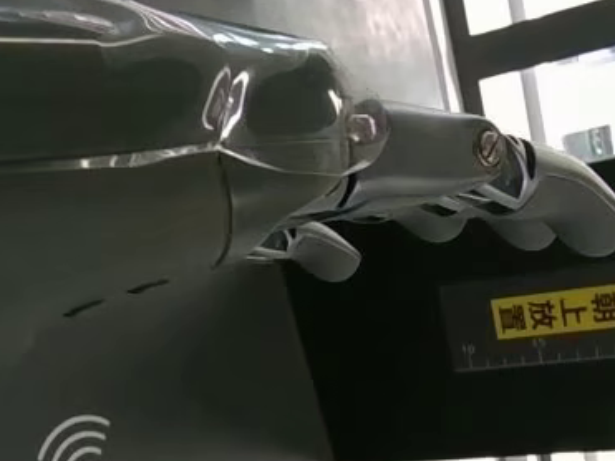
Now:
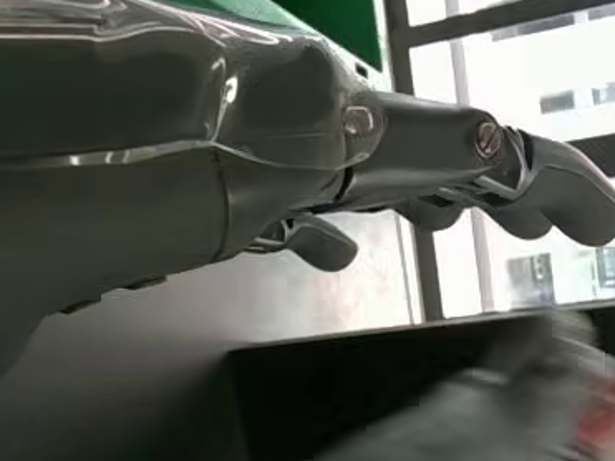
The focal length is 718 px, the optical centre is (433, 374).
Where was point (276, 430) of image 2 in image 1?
[326, 313]
